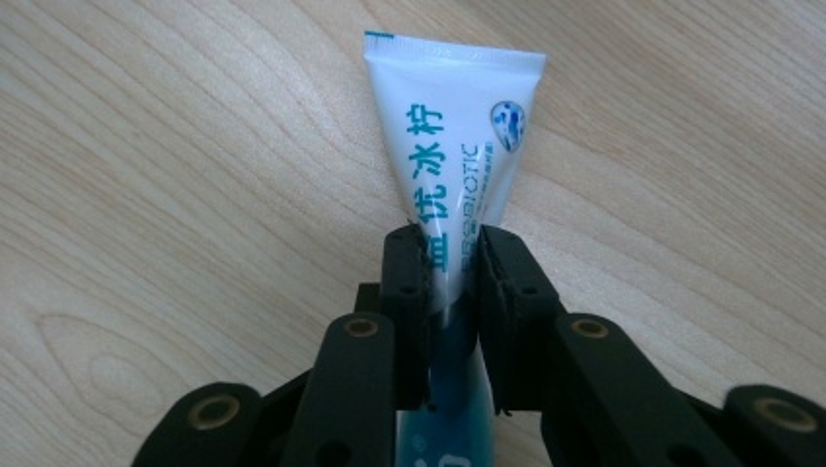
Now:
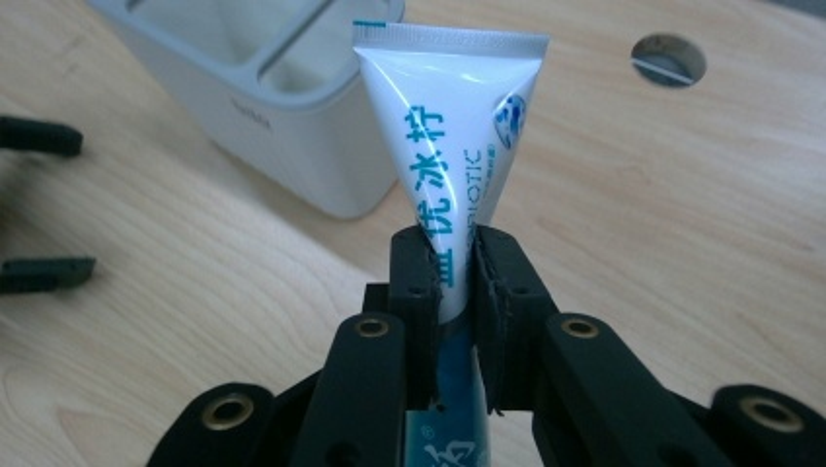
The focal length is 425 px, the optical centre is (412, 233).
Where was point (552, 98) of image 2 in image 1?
out of view
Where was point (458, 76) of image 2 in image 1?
moved
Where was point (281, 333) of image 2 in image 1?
[294, 106]
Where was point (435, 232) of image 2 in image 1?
moved
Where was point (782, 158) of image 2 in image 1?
out of view
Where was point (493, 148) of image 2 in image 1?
moved
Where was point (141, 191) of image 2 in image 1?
out of view
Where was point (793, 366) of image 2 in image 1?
out of view
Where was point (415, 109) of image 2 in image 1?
moved
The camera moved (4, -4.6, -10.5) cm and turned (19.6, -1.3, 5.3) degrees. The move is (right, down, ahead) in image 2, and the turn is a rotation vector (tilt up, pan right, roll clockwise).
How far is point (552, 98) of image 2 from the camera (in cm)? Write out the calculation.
Match in image 1: out of view, so can't triangulate
Depth by eye ≈ 28.6 cm
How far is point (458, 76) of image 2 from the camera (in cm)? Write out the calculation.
Match in image 1: it moved, so can't triangulate
Depth by eye ≈ 8.7 cm
